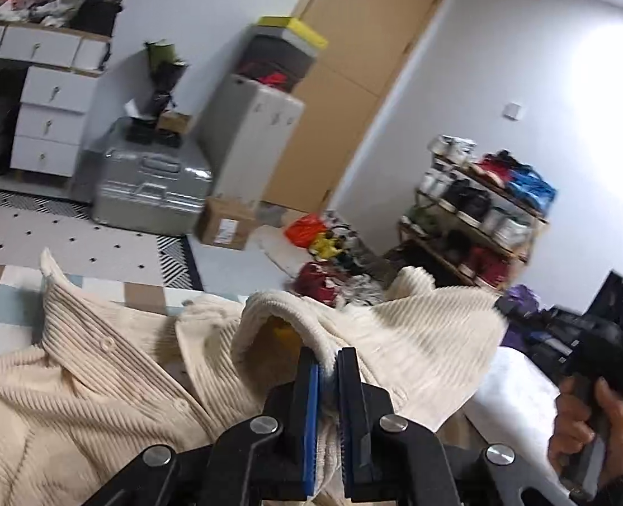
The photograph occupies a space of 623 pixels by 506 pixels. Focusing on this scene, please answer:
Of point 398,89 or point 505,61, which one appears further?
point 398,89

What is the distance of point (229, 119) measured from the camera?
140.8cm

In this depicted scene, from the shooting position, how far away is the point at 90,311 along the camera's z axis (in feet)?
0.83

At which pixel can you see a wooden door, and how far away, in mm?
(355, 58), 1775 mm

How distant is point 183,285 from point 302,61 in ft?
3.53

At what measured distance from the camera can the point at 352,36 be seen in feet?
5.50

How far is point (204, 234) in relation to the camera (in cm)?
135.8

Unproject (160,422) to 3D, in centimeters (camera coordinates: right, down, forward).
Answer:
(-12.0, 13.1, 22.7)

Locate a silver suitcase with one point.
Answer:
(149, 187)

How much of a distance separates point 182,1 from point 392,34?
123.4 cm

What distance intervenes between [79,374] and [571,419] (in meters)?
0.41

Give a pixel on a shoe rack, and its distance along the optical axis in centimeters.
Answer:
(478, 215), 124.2 centimeters

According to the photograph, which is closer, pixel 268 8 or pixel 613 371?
pixel 613 371

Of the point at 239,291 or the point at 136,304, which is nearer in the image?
the point at 136,304

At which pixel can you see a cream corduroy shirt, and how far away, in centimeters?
(65,428), 18.6 centimeters

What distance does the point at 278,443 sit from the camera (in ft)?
0.26

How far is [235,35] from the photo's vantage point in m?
1.42

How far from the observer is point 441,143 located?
1.42 meters

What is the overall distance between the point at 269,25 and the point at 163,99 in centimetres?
58.3

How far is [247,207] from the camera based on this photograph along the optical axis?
1485 mm

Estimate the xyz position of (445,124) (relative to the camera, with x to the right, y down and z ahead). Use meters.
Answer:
(0.728, -0.714, 1.703)
